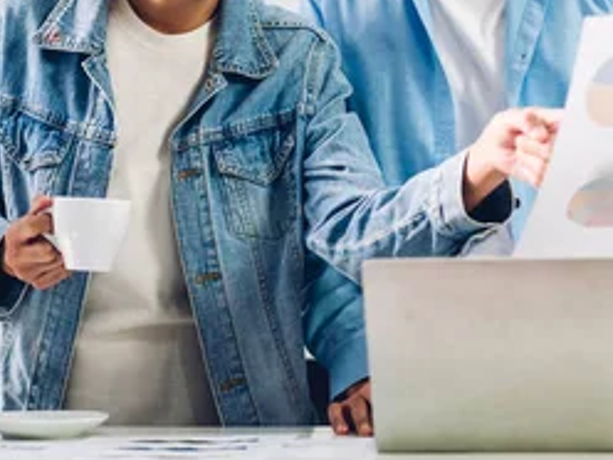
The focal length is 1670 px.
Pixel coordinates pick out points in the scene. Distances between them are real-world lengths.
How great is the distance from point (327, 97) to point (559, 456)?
2.31ft

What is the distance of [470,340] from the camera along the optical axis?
1285mm

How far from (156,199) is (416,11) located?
1.30 feet

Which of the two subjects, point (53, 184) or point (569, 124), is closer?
point (569, 124)

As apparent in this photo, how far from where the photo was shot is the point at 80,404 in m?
1.84

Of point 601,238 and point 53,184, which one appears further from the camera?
point 53,184

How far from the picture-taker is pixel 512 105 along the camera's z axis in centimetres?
196

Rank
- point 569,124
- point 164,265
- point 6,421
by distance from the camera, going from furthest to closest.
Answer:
point 164,265, point 6,421, point 569,124

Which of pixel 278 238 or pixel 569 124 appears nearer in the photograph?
pixel 569 124

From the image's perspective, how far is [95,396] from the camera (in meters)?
1.84

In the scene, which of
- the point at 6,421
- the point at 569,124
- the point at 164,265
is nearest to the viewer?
the point at 569,124

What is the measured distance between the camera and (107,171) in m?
1.86

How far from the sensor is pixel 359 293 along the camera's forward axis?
1.88m

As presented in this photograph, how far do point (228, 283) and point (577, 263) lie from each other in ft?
2.02

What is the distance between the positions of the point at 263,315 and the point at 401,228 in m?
0.26

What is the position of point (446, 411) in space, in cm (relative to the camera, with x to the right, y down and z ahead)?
(11, 14, 131)

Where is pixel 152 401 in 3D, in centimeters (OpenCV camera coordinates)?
(-17, 19, 184)

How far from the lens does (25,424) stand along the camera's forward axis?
5.05 feet

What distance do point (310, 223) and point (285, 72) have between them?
0.18 meters

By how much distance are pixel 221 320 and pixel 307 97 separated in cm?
27

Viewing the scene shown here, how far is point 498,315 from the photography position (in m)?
1.28

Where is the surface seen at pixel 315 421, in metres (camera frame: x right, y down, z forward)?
(0.01, 0.22, 1.91)

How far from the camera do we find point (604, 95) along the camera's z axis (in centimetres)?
128
